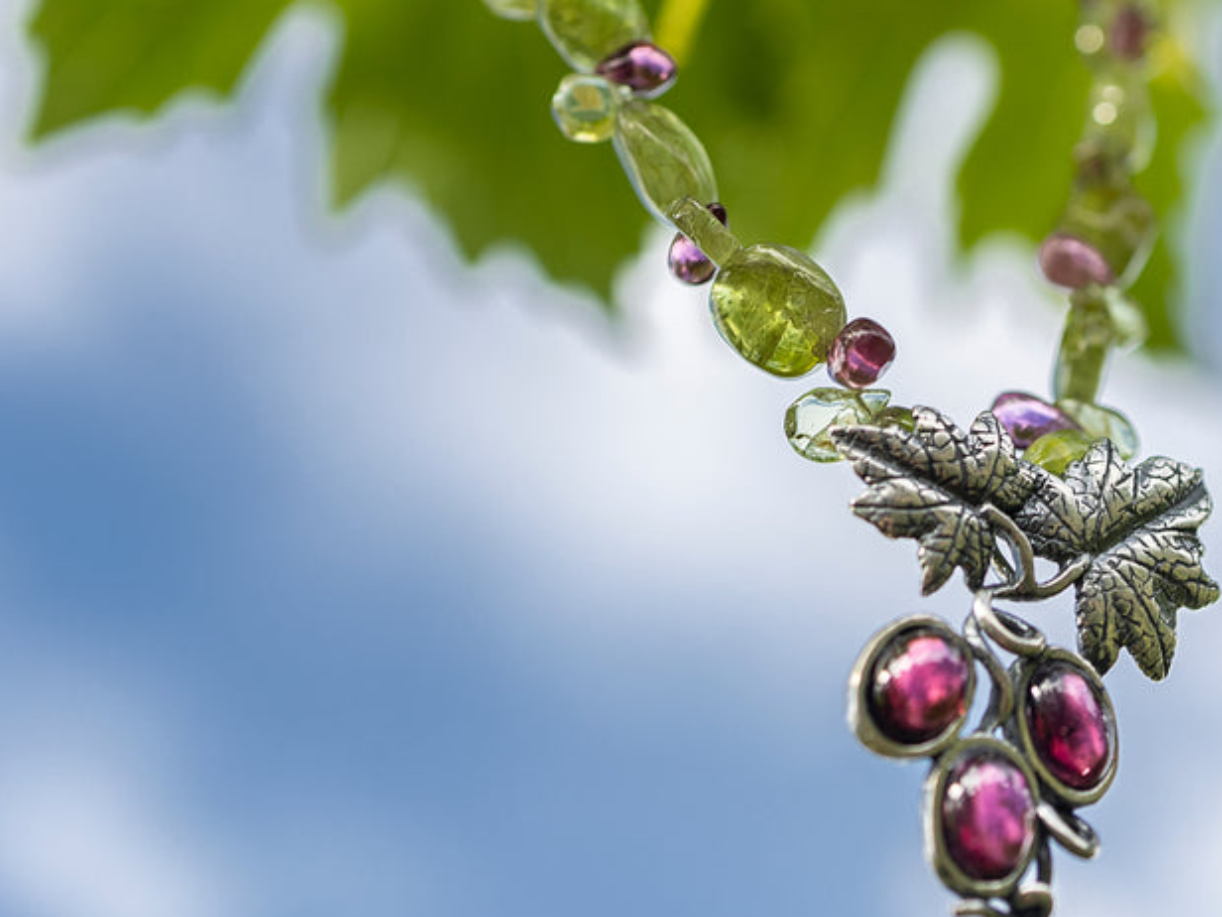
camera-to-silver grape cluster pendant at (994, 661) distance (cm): 26.0
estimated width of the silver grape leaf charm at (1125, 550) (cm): 1.4
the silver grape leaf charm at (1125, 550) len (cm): 2.1
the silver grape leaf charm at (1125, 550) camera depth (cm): 26.7
